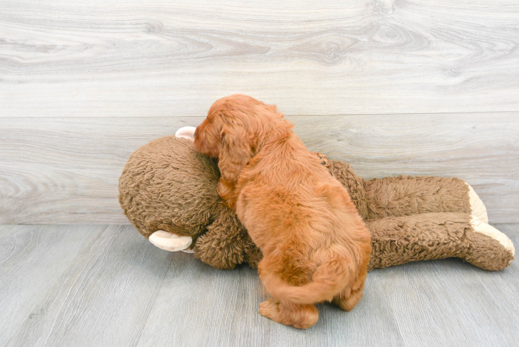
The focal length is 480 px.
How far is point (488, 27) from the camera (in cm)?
76.7
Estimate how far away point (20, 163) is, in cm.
86.5
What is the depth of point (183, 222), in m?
0.705
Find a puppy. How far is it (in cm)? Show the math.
Position in the image: (287, 210)
Edge pixels: (227, 97), (348, 310)
Size in the image = sqrt((348 - 227)^2 + (310 - 97)^2) = 245 px
Actual size: about 32.2 cm
Distance = focal length * actual size / size in the image = 480 * 32.2 / 245 = 63.1 cm
